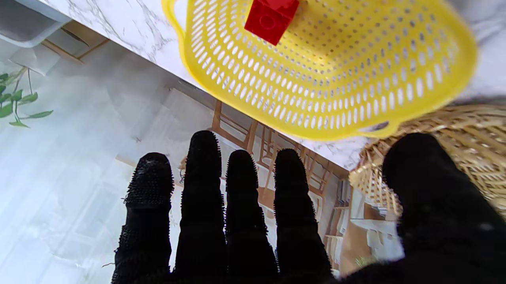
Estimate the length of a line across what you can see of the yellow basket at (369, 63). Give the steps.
Physical size ~ 18.6 cm
Edges: (188, 70), (473, 70)
Apparent size = 473 - 188 = 285 px
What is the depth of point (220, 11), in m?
0.176
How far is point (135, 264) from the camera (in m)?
0.079
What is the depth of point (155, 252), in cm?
8.4
